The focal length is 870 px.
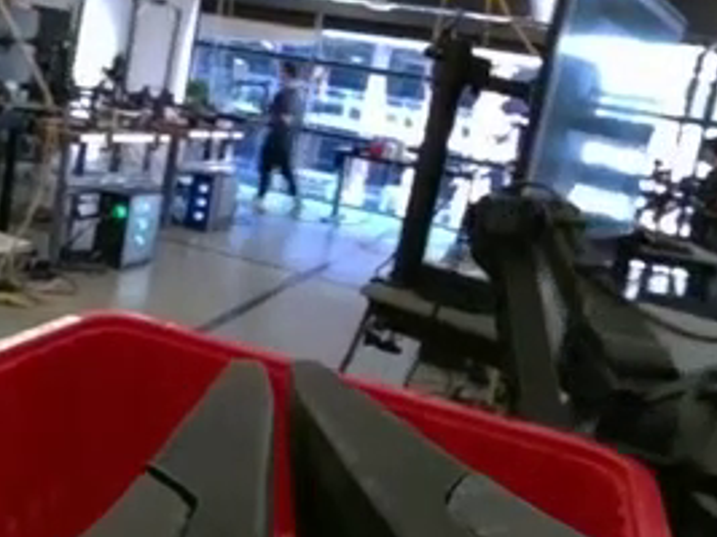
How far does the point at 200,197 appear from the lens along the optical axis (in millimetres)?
5819

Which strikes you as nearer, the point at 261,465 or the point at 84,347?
the point at 261,465

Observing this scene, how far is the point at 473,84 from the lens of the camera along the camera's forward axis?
53.99 inches

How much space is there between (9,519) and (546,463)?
38.3 cm

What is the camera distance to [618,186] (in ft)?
5.519

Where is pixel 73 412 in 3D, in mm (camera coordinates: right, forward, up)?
(-223, 659, -113)

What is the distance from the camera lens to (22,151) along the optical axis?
450.4 centimetres

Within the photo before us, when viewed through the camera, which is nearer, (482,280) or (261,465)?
(261,465)

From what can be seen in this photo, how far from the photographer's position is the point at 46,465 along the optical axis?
0.628 metres

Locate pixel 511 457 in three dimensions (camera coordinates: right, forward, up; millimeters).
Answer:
(105, 659, -135)

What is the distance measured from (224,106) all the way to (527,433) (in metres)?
5.208

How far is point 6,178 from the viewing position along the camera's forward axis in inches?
174.41

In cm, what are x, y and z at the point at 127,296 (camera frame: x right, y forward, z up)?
(-116.9, 427.6, -14.4)

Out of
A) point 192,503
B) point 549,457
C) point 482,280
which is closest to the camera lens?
point 192,503

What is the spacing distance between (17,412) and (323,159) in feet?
16.988

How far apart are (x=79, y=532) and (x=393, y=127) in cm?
506.0

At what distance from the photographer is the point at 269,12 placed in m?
5.578

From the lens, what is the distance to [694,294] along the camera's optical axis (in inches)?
145.64

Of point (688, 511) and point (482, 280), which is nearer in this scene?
point (688, 511)

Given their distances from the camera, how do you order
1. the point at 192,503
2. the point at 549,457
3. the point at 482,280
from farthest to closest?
the point at 482,280
the point at 549,457
the point at 192,503

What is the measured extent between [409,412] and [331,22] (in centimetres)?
518.5

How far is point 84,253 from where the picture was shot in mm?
4710

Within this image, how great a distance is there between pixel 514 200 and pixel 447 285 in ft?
1.545
